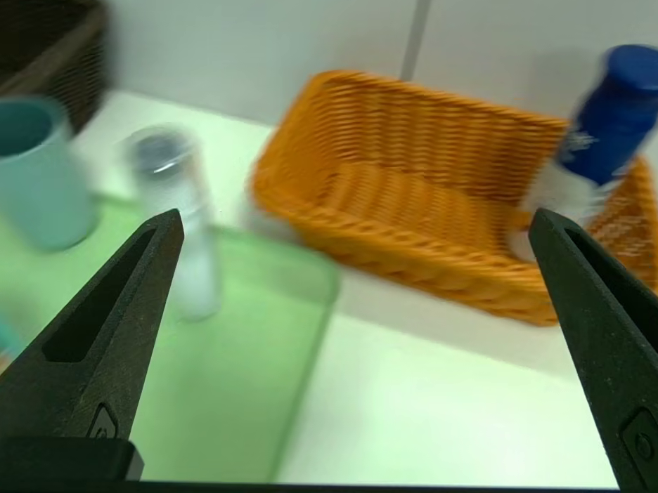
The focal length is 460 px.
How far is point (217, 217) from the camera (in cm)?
41.5
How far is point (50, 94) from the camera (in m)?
0.396
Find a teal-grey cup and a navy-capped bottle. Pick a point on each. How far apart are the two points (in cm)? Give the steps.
Teal-grey cup: pixel (10, 135), depth ≈ 34.0 cm
Navy-capped bottle: pixel (647, 76), depth ≈ 25.5 cm
Offset across the image ≈ 41.7 cm
Depth offset = 34.0 − 25.5 = 8.5 cm
Distance = √(offset across the image² + depth offset²) = √(41.7² + 8.5²) = 42.6 cm
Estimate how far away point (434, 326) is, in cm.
35.5
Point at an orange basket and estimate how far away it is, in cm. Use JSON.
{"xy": [400, 163], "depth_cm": 45.5}
